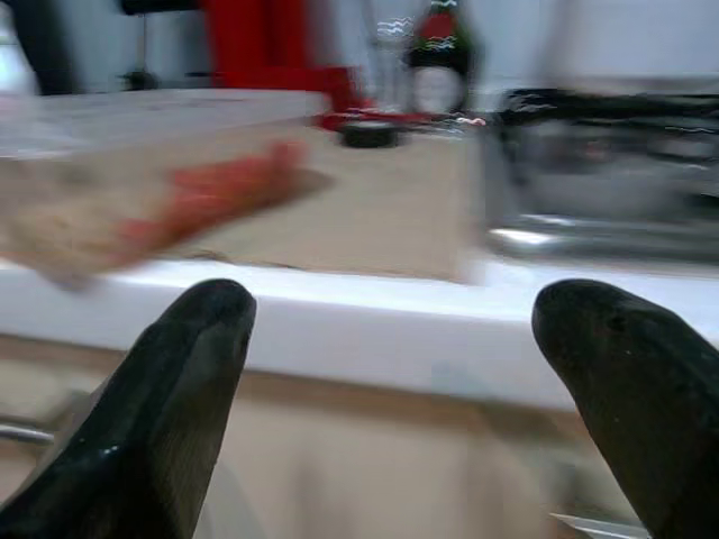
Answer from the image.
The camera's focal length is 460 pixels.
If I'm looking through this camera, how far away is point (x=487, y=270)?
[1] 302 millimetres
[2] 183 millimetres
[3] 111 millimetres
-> 2
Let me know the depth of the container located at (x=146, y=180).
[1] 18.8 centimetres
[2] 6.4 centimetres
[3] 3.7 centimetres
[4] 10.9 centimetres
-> 1
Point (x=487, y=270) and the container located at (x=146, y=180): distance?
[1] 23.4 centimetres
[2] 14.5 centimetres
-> 2
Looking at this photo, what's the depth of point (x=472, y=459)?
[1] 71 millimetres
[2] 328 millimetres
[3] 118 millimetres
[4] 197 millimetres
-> 4
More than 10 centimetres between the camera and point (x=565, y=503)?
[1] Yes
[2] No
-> 1
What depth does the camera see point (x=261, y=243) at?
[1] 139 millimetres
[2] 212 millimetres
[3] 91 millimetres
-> 2
